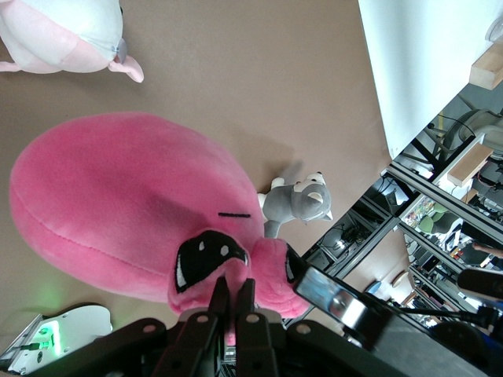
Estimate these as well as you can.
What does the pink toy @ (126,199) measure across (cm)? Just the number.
13.3

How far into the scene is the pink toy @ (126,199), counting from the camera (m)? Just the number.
0.210

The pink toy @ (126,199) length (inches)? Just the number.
7.7

